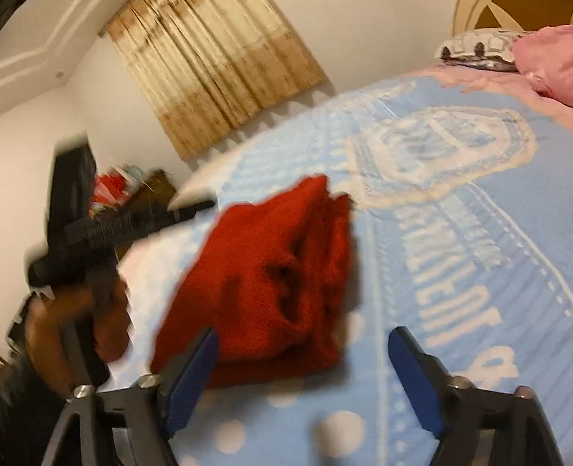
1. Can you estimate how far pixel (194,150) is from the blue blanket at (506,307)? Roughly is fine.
2647 millimetres
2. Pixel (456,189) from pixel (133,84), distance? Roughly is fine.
3023 millimetres
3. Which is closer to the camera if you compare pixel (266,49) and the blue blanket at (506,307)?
The blue blanket at (506,307)
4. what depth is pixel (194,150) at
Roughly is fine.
2362 millimetres
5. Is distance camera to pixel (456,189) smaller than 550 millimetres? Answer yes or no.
Yes
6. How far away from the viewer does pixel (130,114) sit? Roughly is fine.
2217 millimetres
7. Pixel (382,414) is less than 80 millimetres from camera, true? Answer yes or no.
No
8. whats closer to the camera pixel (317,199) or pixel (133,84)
Pixel (317,199)
